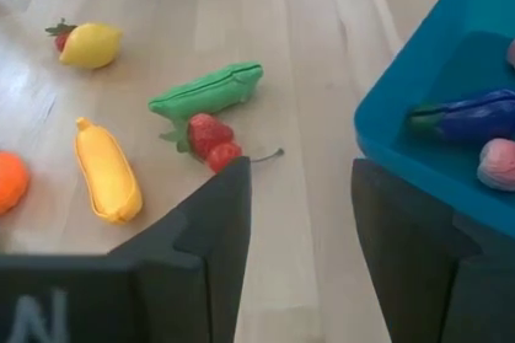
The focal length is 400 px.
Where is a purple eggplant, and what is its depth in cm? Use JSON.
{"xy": [471, 114], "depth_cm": 25.4}
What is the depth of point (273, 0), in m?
0.412
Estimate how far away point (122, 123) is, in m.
0.358
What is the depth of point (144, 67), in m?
0.398
